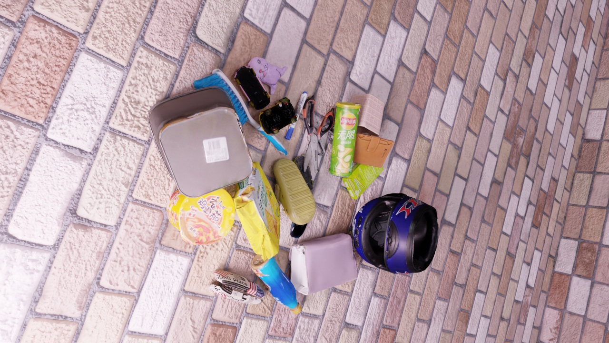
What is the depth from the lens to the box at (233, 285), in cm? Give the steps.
Opposite edges: (213, 278), (264, 295)
Real size across the view: about 13.8 cm
Size in pixels = sqrt((264 - 213)^2 + (295 - 278)^2) = 54 px
Focal length: about 440 px
Depth = focal length * real size / size in pixels = 440 * 13.8 / 54 = 112.4 cm
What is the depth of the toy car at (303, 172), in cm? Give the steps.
Opposite edges: (294, 157), (312, 188)
Real size across the view: about 10.3 cm
Size in pixels = sqrt((312 - 294)^2 + (188 - 157)^2) = 36 px
Depth = focal length * real size / size in pixels = 440 * 10.3 / 36 = 125.9 cm
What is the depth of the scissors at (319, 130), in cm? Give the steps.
Opposite edges: (333, 107), (318, 154)
Real size across the view: about 14.7 cm
Size in pixels = sqrt((333 - 318)^2 + (154 - 107)^2) = 49 px
Depth = focal length * real size / size in pixels = 440 * 14.7 / 49 = 132.0 cm
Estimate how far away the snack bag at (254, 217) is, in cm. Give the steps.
Opposite edges: (244, 179), (276, 254)
Real size across the view: about 19.9 cm
Size in pixels = sqrt((276 - 244)^2 + (254 - 179)^2) = 82 px
Depth = focal length * real size / size in pixels = 440 * 19.9 / 82 = 106.8 cm
